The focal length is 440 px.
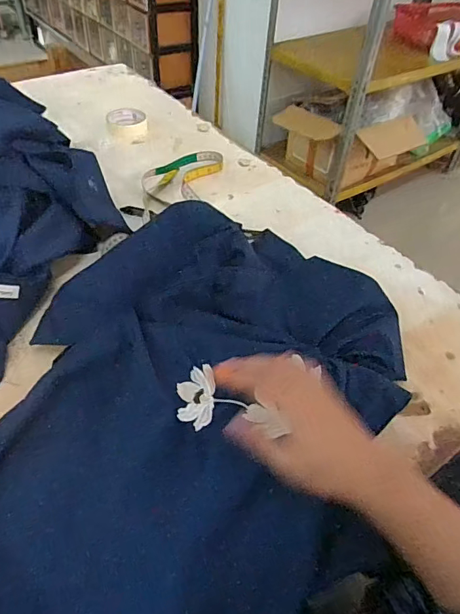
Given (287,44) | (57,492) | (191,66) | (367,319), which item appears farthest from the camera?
(191,66)

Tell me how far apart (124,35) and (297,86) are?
1.05 metres

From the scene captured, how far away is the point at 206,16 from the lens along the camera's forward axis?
77.76 inches

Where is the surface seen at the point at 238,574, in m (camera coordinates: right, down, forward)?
(0.007, 0.217, 0.359)

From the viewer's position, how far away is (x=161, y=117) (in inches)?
38.18

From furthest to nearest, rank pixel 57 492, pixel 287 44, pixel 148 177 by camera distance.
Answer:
1. pixel 287 44
2. pixel 148 177
3. pixel 57 492

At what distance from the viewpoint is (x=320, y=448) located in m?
0.33

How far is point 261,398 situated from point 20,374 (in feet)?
0.96

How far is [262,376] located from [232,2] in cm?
197.2

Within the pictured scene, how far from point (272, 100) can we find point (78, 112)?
44.75 inches

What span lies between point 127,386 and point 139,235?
237mm

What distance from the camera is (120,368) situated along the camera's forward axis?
45.8cm

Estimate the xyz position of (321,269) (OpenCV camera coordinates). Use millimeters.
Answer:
(115, -47, 557)

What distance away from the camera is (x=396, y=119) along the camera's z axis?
70.02 inches

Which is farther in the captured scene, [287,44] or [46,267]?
[287,44]

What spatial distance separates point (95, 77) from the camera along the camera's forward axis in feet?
3.67

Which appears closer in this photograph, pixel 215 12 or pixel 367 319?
pixel 367 319

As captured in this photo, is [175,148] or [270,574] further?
[175,148]

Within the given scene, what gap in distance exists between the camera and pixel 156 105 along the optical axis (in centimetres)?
101.3

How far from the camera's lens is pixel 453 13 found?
185.5 cm

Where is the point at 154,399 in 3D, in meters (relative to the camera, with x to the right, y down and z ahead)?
(-0.074, 0.091, 0.436)

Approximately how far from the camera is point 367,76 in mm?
1484

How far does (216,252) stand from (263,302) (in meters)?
0.10
